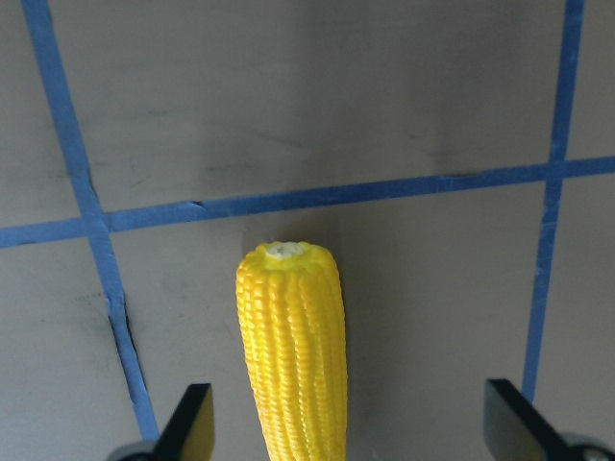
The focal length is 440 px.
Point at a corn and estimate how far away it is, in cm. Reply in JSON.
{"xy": [289, 292], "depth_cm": 19.9}
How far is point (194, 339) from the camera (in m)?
0.25
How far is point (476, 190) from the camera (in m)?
0.24
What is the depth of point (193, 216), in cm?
22.6
